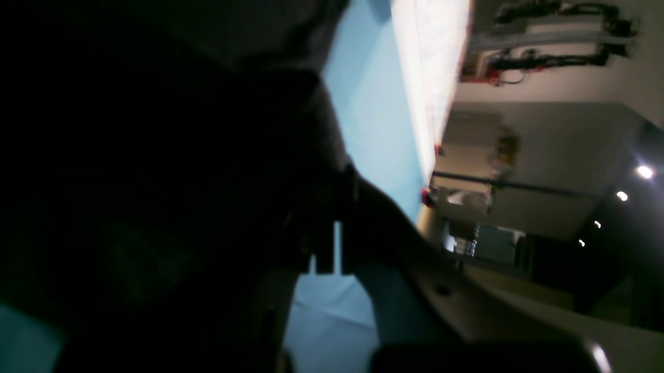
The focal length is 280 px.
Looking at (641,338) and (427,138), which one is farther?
(641,338)

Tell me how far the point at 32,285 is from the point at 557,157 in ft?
15.816

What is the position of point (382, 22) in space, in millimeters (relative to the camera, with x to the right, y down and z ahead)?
(85, -276, 471)

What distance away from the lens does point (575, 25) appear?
1426mm

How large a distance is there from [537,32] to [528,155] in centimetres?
297.1

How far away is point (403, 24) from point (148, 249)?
0.585m

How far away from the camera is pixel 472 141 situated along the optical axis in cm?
381.4

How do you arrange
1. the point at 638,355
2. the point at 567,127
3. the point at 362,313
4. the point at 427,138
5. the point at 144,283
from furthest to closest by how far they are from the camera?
the point at 567,127 > the point at 638,355 > the point at 427,138 > the point at 362,313 > the point at 144,283

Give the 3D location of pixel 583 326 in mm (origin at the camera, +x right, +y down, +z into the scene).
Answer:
(1605, 884, 1783)

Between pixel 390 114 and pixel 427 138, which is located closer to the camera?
pixel 390 114

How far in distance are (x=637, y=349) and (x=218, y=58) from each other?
8.605 feet

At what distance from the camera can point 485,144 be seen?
147.48 inches

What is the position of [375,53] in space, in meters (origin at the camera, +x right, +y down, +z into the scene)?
(0.071, -0.218, 0.462)

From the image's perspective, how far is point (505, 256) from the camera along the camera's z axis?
4.709 meters

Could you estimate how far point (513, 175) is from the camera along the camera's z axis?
416.2cm

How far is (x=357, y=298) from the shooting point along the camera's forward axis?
54.4cm

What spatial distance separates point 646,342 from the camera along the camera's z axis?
1.658m

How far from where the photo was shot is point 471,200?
436.4 centimetres

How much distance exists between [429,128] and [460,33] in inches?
21.28

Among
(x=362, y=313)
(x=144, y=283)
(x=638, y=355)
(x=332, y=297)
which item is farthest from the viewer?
(x=638, y=355)

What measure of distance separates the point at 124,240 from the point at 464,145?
4.195 metres

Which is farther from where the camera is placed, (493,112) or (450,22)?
(493,112)

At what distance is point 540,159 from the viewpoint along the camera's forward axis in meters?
3.864
